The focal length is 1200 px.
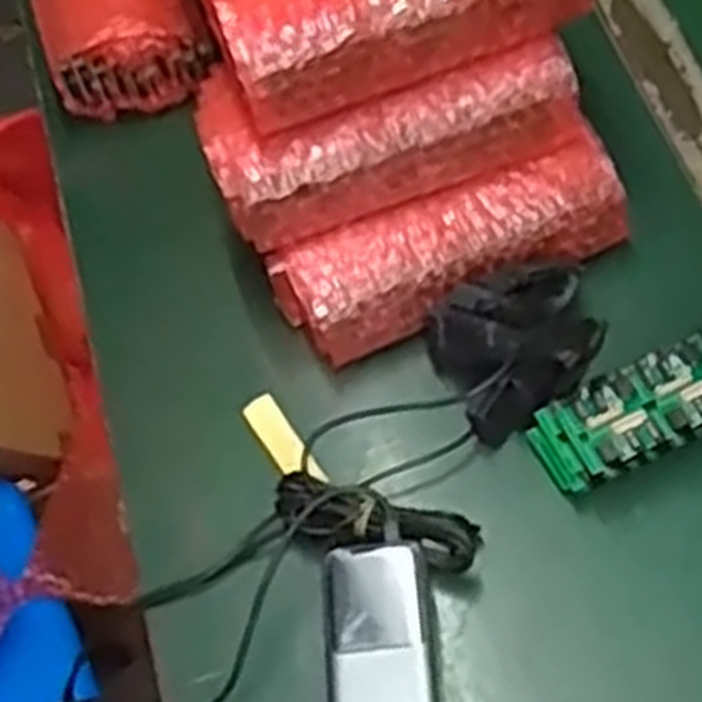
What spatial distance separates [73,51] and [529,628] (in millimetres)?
475

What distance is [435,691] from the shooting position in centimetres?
58.1

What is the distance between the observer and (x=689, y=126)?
0.80 meters

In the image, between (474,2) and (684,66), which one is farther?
(684,66)

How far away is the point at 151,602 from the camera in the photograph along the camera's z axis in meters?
0.68

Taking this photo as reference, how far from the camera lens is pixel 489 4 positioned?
0.65 metres

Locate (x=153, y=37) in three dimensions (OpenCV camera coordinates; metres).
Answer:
(-0.129, -0.206, 0.816)

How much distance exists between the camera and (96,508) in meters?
1.14

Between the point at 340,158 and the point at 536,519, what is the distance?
0.761 feet

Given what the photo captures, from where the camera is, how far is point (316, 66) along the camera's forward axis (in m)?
0.64

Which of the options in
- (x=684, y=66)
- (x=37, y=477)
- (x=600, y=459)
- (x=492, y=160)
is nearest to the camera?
(x=600, y=459)

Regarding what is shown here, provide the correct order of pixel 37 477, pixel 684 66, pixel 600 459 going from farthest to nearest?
pixel 37 477
pixel 684 66
pixel 600 459

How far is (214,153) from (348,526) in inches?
8.72

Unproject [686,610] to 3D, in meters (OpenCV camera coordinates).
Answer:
(0.181, 0.140, 0.633)

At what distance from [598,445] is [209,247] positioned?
0.33 metres

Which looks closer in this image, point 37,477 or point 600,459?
point 600,459

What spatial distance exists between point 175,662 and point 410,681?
0.14 meters

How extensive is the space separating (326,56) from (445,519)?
0.26 m

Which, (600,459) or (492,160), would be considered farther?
(492,160)

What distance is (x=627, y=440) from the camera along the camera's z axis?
0.64 m

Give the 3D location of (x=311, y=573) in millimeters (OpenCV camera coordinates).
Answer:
(-21, 122, 661)

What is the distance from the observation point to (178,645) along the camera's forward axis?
0.66 meters

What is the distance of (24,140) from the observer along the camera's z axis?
1.30 meters
